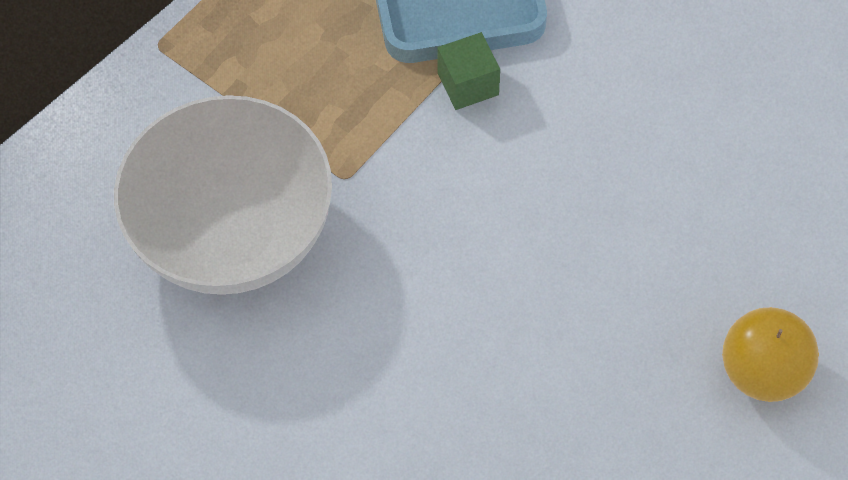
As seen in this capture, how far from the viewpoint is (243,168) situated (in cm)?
127.9

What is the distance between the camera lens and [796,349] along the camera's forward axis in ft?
3.773

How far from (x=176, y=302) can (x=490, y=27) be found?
0.345 m

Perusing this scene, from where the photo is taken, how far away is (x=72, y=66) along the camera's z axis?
1972mm

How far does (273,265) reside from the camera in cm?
124.0

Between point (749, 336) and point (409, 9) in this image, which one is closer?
point (749, 336)

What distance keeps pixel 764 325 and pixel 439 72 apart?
34.2cm

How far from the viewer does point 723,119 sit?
1.308 meters

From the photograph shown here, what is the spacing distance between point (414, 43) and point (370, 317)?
0.236m

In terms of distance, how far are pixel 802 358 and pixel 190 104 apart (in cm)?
48.8

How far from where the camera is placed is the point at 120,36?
201.1 cm

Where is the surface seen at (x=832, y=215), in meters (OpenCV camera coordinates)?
(0.316, -0.019, 1.267)

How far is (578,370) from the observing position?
1210 millimetres

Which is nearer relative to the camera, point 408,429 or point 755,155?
point 408,429

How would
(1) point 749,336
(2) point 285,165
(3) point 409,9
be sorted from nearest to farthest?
(1) point 749,336, (2) point 285,165, (3) point 409,9

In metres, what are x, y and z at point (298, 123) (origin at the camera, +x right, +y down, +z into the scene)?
(-0.094, -0.088, 1.232)

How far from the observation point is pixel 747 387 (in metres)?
1.163
